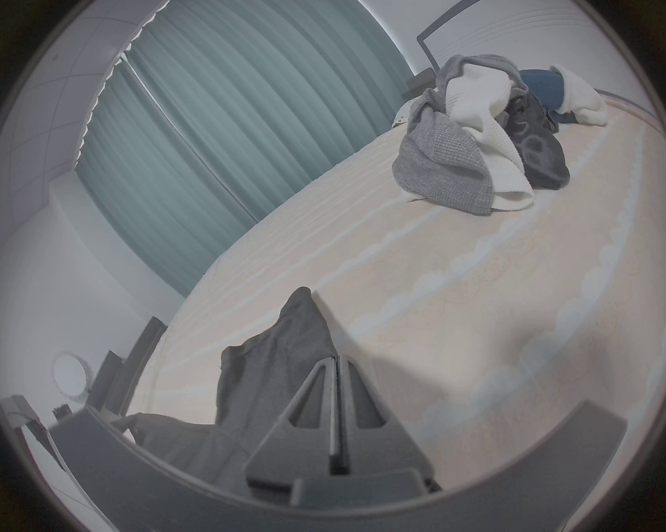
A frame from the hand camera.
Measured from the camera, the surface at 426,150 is 164mm away.
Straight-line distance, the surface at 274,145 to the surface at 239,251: 871mm.
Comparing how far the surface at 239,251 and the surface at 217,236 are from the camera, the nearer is the surface at 239,251.
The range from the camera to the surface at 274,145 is 1106mm.
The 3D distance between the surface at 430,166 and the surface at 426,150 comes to 21mm.
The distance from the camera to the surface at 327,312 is 164mm.
